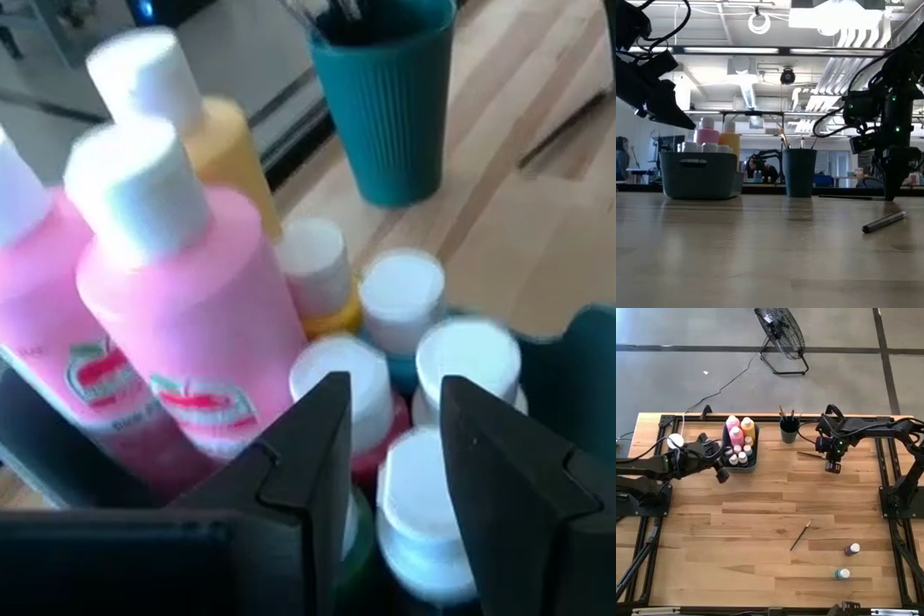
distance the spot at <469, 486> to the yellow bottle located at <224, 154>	13 cm
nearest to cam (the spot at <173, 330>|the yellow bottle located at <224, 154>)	The spot at <173, 330>
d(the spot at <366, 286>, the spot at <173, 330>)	6 cm
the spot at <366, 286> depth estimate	17 cm
